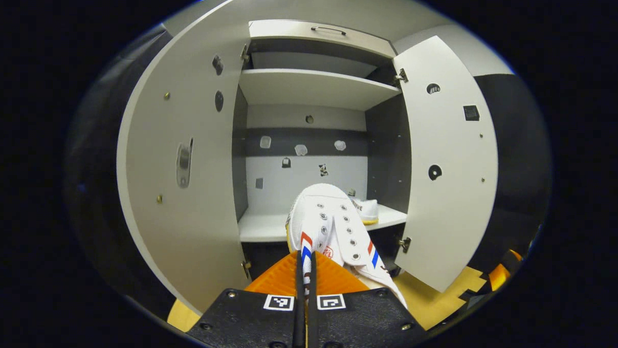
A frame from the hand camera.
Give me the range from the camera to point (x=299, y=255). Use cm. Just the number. 12.3
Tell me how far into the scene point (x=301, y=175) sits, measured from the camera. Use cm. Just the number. 65.4
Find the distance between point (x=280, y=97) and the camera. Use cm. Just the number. 53.4
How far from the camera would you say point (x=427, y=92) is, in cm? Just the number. 29.5
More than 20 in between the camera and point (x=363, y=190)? Yes.
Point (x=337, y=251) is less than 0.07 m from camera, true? No.
